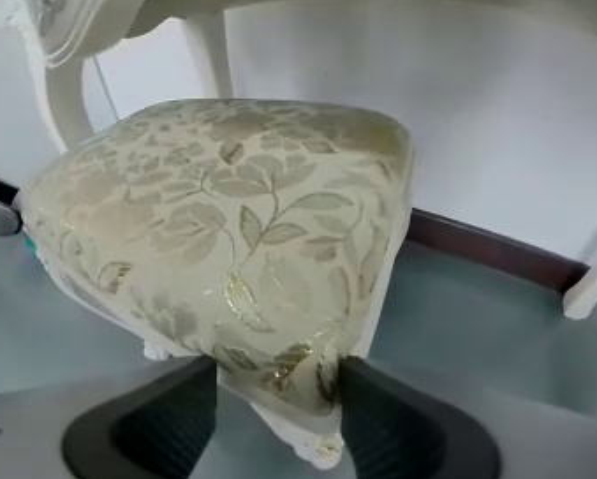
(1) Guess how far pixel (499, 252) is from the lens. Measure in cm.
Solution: 54.8cm or so.
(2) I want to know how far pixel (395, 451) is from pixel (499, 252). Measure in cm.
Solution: It's about 66.1cm.
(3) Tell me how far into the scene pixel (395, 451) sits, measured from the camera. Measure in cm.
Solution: The depth is 6.1cm.
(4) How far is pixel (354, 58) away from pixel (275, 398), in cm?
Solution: That's roughly 56.3cm.
